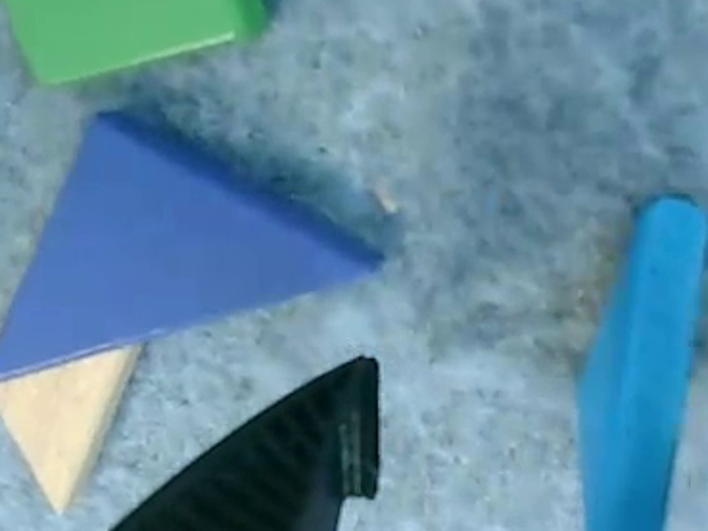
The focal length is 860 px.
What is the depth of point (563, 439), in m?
0.135
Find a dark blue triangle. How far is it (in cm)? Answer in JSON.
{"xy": [160, 244], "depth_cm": 12.8}
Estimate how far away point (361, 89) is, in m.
0.122
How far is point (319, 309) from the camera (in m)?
0.137
